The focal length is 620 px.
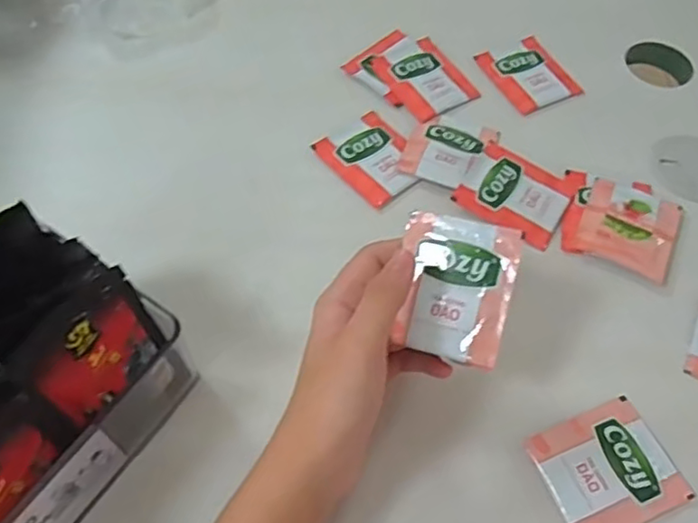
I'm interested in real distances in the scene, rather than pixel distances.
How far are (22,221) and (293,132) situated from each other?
0.22 meters

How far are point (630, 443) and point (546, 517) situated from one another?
0.225 feet

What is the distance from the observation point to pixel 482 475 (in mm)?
349

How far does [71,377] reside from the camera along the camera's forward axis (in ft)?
1.01

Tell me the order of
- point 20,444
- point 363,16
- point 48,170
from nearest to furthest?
1. point 20,444
2. point 48,170
3. point 363,16

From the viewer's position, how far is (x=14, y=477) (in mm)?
287

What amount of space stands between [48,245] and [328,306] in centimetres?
14.2

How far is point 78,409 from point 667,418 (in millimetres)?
332

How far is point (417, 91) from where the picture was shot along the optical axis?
510 millimetres

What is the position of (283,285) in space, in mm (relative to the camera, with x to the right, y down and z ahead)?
(-43, 16, 419)

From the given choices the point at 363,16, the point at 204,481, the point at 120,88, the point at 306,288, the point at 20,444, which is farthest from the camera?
the point at 363,16

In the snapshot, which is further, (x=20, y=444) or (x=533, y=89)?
(x=533, y=89)

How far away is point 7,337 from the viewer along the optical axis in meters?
0.29

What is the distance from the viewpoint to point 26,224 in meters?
0.32

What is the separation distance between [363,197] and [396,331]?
0.14m

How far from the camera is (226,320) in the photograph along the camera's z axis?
15.83 inches

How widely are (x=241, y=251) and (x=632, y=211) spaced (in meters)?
0.28

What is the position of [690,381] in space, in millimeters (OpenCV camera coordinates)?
(215, 76, 385)

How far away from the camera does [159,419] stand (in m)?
0.36

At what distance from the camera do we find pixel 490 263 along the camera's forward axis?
13.05 inches

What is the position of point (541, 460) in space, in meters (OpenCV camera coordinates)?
(0.110, 0.114, 0.354)

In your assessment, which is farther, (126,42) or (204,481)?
(126,42)

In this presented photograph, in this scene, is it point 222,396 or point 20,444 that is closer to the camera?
point 20,444
